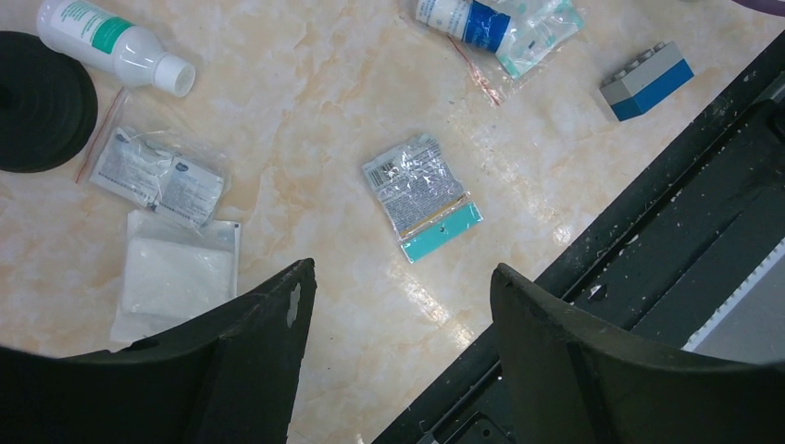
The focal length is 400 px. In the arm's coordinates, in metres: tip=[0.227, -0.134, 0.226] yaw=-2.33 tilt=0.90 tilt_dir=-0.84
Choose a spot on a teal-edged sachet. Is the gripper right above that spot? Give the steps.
Teal-edged sachet: pixel (421, 196)
Spot straight below the gripper: (375, 249)
Offset right in the picture ≈ 0.040 m
Offset up in the picture ≈ 0.046 m
Picture right, in the arm's axes = (cos(yaw), sin(yaw)) = (cos(-2.33), sin(-2.33)) = (-0.688, -0.725)
Picture up, in the arm's axes = (-sin(yaw), cos(yaw)) = (0.725, -0.688)
Move = offset right × picture right + offset up × picture up = 0.040 × (-0.688, -0.725) + 0.046 × (0.725, -0.688) = (0.006, -0.061) m
Target = tip + move = (0.227, -0.134) + (0.006, -0.061) = (0.233, -0.195) m
Length of the move = √(0.006² + (-0.061)²) = 0.061 m
Lined up (within 0.02 m)? 0.061 ≥ 0.02, so no
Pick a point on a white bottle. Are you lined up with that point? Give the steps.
White bottle: pixel (111, 42)
Spot straight below the gripper: (375, 249)
Offset right in the picture ≈ -0.195 m
Offset up in the picture ≈ 0.154 m
Picture right, in the arm's axes = (cos(yaw), sin(yaw)) = (cos(-2.33), sin(-2.33)) = (-0.688, -0.725)
Picture up, in the arm's axes = (-sin(yaw), cos(yaw)) = (0.725, -0.688)
Move = offset right × picture right + offset up × picture up = -0.195 × (-0.688, -0.725) + 0.154 × (0.725, -0.688) = (0.246, 0.035) m
Target = tip + move = (0.227, -0.134) + (0.246, 0.035) = (0.473, -0.099) m
Length of the move = √(0.246² + 0.035²) = 0.248 m
Lined up (within 0.02 m)? 0.248 ≥ 0.02, so no
